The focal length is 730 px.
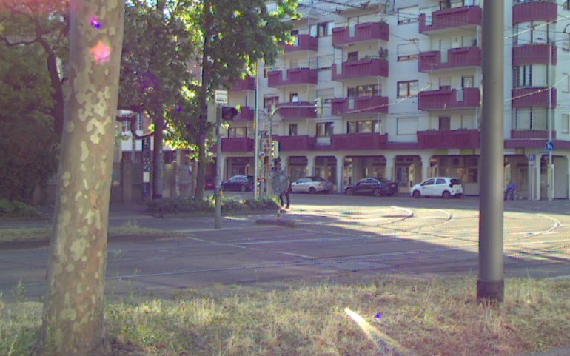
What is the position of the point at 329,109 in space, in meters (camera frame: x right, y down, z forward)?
(3.63, -5.51, 60.65)

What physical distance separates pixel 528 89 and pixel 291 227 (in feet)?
117

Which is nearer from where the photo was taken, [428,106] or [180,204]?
[180,204]

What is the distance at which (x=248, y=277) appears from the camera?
910 cm

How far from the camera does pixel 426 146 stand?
55783 millimetres

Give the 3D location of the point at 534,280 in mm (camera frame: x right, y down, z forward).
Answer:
(2899, 1155, 8826)

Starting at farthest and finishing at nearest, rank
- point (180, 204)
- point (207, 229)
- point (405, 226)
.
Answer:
point (180, 204) > point (405, 226) > point (207, 229)

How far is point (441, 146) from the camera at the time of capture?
54945 mm

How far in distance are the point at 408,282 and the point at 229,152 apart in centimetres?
6855

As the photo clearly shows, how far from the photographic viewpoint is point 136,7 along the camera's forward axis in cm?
2577

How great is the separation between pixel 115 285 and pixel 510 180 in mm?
45247

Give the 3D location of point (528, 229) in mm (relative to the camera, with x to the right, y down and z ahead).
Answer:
(6253, 1269, 19390)

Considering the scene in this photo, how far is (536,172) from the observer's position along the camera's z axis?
55331mm

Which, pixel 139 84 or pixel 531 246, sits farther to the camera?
pixel 139 84

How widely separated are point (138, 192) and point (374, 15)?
33179mm

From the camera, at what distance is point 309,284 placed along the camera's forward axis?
8.34m

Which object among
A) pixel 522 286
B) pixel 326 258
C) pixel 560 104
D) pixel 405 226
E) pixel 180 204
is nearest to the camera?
pixel 522 286

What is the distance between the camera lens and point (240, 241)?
584 inches

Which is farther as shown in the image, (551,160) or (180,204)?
(551,160)

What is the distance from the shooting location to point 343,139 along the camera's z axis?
59.6 metres

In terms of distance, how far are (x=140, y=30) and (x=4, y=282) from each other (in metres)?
18.4

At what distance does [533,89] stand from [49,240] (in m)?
49.1

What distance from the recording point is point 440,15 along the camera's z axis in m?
53.0
